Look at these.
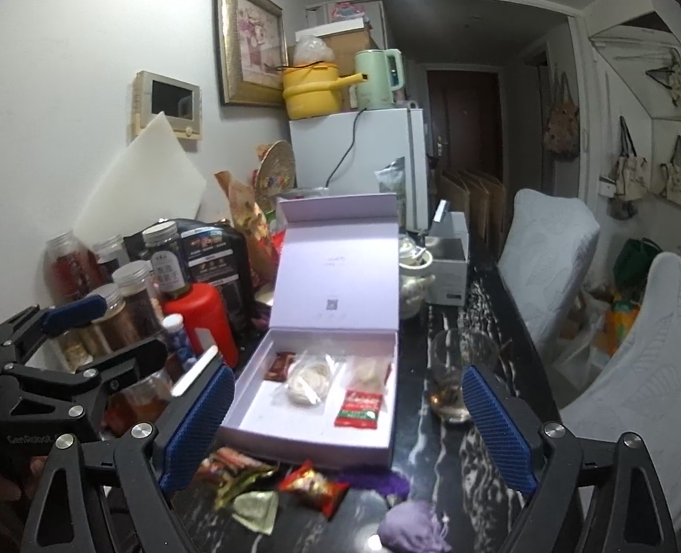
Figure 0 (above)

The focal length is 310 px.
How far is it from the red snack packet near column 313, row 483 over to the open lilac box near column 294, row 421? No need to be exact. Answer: 131 millimeters
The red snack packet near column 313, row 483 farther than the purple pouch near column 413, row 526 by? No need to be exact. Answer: 58 millimeters
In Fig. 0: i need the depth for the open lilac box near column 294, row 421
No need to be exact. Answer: 405 millimeters
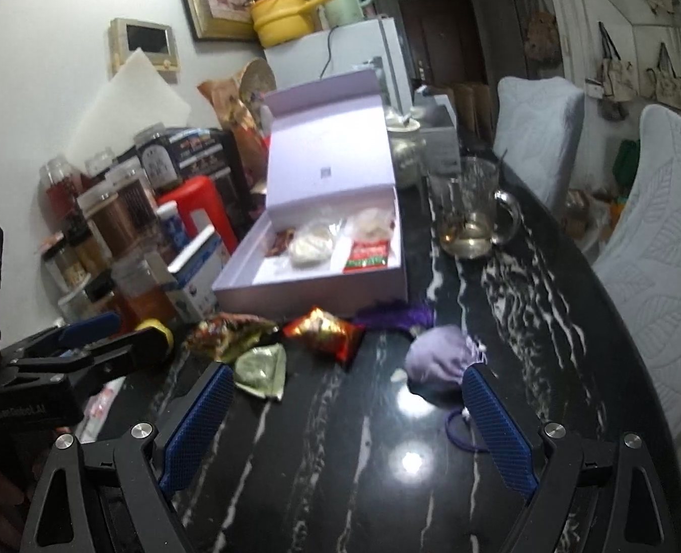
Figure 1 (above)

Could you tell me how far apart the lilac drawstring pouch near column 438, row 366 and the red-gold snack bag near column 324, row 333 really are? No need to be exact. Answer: 110 millimeters
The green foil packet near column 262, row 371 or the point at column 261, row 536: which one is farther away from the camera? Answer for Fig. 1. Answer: the green foil packet near column 262, row 371
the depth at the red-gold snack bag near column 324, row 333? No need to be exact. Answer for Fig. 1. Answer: 285 millimeters
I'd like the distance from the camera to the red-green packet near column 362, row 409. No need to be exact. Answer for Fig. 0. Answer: 403 millimeters
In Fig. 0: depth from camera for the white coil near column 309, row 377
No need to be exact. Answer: 460 millimeters
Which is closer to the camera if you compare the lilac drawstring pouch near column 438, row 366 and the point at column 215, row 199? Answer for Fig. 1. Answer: the lilac drawstring pouch near column 438, row 366
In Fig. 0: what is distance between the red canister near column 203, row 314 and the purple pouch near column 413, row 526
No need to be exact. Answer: 408 millimeters
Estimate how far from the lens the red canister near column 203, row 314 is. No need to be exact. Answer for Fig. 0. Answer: 451 millimeters
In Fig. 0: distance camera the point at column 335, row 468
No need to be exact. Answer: 329 millimeters
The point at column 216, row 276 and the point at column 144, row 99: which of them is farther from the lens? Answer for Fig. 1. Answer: the point at column 144, row 99
